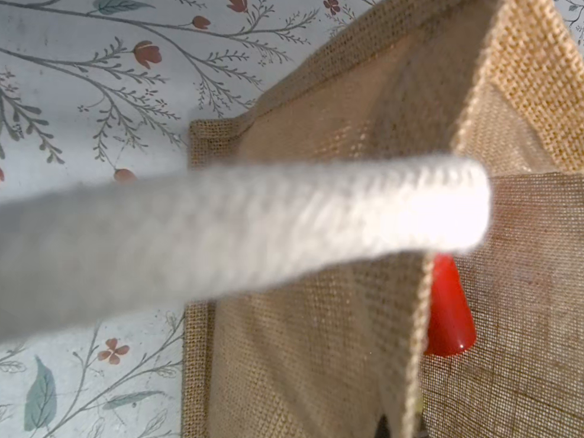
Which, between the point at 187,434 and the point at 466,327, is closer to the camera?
the point at 466,327

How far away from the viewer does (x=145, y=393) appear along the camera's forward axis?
27.9cm

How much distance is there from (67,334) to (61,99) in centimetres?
12.6

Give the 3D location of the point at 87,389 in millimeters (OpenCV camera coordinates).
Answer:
(-111, 91, 269)

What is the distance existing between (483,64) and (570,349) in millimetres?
206

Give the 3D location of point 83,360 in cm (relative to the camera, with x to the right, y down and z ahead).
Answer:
(-11.3, 7.5, 26.8)

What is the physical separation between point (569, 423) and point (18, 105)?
1.145 ft

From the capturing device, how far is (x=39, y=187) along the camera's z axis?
0.868ft

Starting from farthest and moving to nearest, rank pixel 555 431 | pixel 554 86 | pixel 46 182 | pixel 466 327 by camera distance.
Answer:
1. pixel 46 182
2. pixel 466 327
3. pixel 555 431
4. pixel 554 86

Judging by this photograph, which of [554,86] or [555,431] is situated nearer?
[554,86]

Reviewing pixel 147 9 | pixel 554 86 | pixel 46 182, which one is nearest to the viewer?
pixel 554 86

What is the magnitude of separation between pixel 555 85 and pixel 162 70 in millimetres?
256

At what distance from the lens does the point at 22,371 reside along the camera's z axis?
25.9 centimetres

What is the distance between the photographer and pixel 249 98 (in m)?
0.310

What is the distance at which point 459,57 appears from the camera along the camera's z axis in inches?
2.76

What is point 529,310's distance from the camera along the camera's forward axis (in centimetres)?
22.2

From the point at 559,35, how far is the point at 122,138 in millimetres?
258

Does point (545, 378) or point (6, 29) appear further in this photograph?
point (6, 29)

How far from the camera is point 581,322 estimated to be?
0.194 m

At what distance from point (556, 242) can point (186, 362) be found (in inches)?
9.51

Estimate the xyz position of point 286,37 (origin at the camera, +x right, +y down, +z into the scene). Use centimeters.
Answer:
(-0.2, -13.5, 32.4)

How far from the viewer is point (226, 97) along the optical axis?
1.000 feet

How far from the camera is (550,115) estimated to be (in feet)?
0.327
